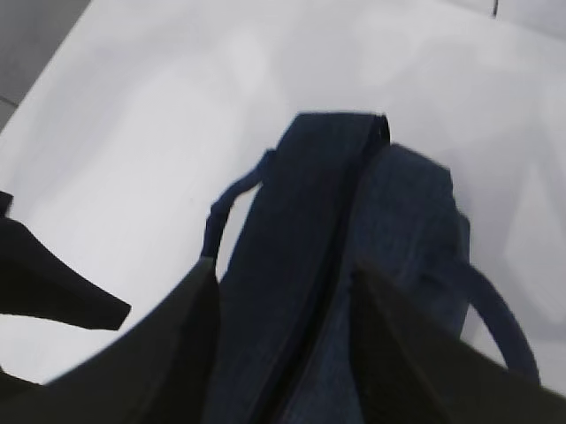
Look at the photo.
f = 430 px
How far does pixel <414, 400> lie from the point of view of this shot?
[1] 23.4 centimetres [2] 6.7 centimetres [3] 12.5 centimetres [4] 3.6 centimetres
2
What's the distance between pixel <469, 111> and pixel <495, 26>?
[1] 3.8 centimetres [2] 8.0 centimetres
2
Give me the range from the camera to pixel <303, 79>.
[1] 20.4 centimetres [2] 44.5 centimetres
2
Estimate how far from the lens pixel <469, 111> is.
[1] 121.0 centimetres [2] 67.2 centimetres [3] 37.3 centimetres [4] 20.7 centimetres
3
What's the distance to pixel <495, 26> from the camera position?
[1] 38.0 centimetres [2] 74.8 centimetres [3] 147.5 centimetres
1
